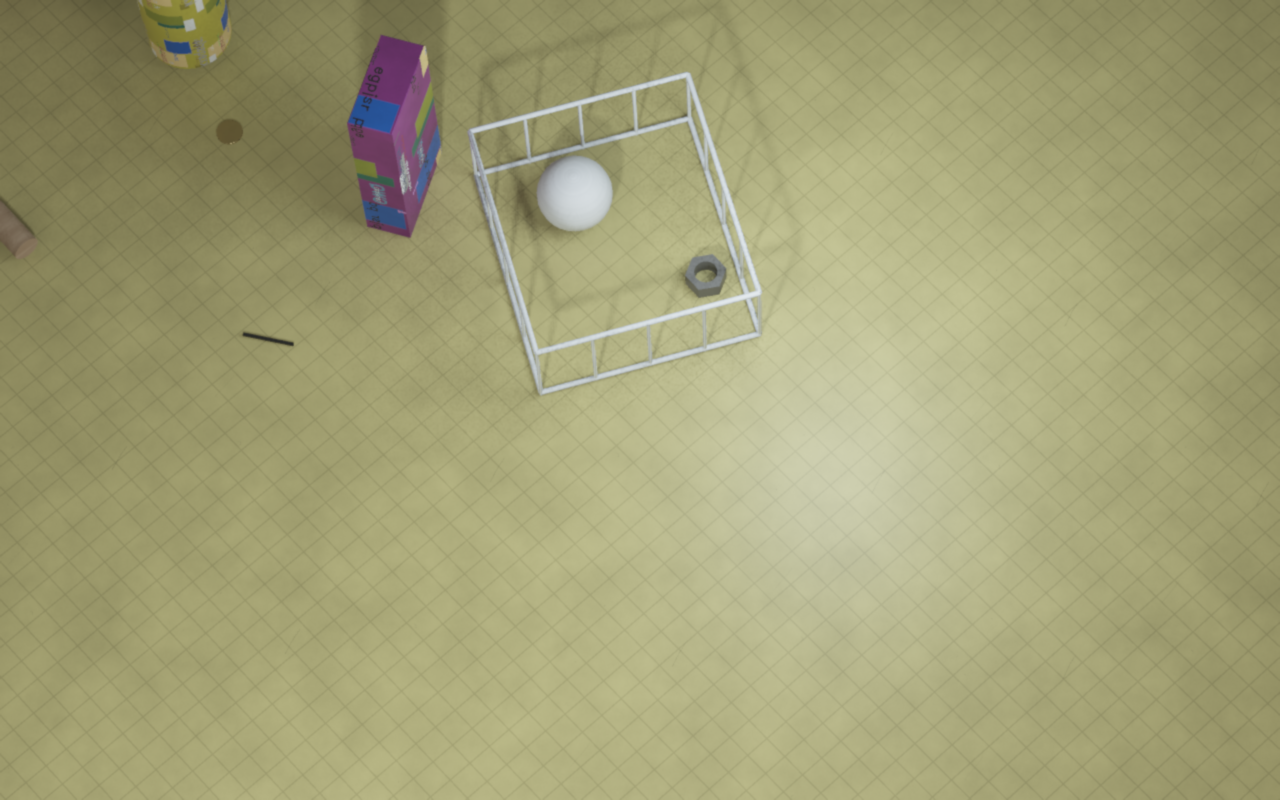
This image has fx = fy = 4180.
camera range to the ball at (574, 193) - 3.65m.
sensor-to-point (759, 75) distance - 3.76m.
the nut at (705, 286) z-depth - 3.66m.
range the ball at (574, 193) to point (759, 75) - 0.23m.
distance from camera to the coin at (229, 132) - 3.75m.
depth to the box at (395, 135) - 3.54m.
point (635, 327) camera distance - 3.57m.
point (602, 240) depth estimate - 3.70m.
